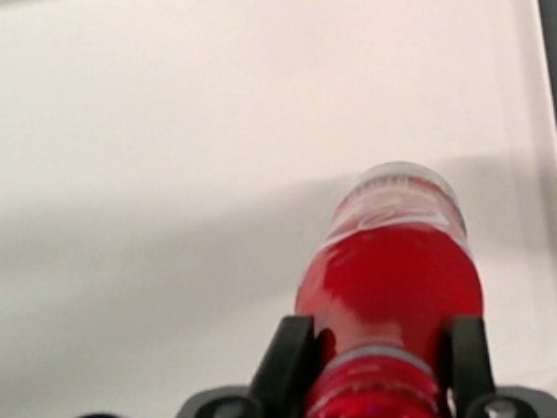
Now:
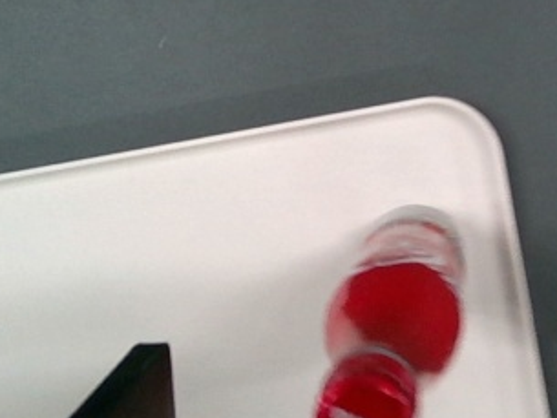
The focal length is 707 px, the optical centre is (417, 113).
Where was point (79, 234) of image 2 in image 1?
[77, 62]
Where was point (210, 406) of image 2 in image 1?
[225, 237]
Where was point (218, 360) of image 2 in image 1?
[231, 191]
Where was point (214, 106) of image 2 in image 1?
out of view
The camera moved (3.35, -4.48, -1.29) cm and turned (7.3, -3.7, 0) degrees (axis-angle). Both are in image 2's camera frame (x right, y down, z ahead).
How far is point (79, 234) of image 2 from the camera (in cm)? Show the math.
In image 1: (77, 62)
Lens distortion: small
With the camera's turn undone = (77, 62) rotated by (-7.3, 3.7, 0) degrees = (132, 152)
Parallax in y = 152 - 234 = -82 px
Pixels from centre = 152 - 113 = 39 px
Depth = (focal length * move down - pixels from centre * move ahead) / parallax = (707 * (-4.48) - 39 * (-1.29)) / (-82) = (-3167.36 - (-50.31)) / (-82) = -3117.05 / (-82) = 38.0 cm
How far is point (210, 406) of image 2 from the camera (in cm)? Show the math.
In image 1: (225, 237)
Lens distortion: small
With the camera's turn undone = (225, 237) rotated by (-7.3, 3.7, 0) degrees = (268, 330)
Parallax in y = 330 - 406 = -76 px
Pixels from centre = 330 - 113 = 217 px
Depth = (focal length * move down - pixels from centre * move ahead) / parallax = (707 * (-4.48) - 217 * (-1.29)) / (-76) = (-3167.36 - (-279.93)) / (-76) = -2887.43 / (-76) = 38.0 cm
